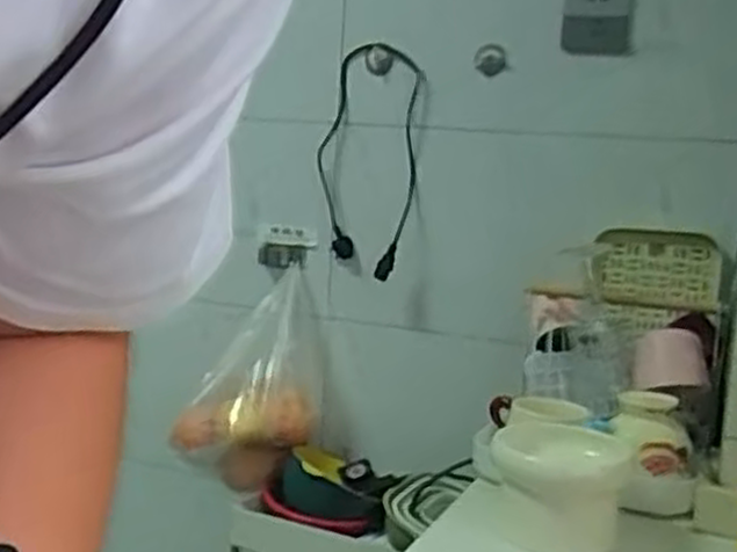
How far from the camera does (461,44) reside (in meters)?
1.459

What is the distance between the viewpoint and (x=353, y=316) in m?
1.484

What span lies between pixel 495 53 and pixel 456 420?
0.567 m

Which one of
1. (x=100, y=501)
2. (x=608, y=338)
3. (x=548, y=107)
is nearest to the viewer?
(x=100, y=501)

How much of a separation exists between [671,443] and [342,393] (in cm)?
61.0

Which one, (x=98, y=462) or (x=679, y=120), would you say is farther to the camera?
(x=679, y=120)

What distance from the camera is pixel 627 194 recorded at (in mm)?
1319

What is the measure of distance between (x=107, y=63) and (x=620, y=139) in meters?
1.200

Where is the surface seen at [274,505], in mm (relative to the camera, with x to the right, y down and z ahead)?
(-134, 327, 1313)

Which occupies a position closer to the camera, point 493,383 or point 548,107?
point 493,383

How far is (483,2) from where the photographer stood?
1.450m

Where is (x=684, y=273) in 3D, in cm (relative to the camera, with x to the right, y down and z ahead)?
(42.2, -0.4, 122.8)

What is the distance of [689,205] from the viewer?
121.4 cm

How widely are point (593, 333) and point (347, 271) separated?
0.462 m

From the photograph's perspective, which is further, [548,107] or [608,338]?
[548,107]

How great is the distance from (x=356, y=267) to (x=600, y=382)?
47.6 centimetres

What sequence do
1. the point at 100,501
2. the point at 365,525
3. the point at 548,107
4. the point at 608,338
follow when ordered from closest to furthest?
1. the point at 100,501
2. the point at 608,338
3. the point at 365,525
4. the point at 548,107

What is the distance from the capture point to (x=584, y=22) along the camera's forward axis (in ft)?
4.394

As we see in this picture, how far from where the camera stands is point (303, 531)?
4.200ft

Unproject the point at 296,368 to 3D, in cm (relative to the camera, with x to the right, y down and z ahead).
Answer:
(-12.0, 15.4, 153.4)

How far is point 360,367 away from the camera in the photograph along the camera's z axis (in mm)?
1462

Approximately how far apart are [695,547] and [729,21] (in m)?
0.726

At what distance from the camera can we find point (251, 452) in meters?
1.346
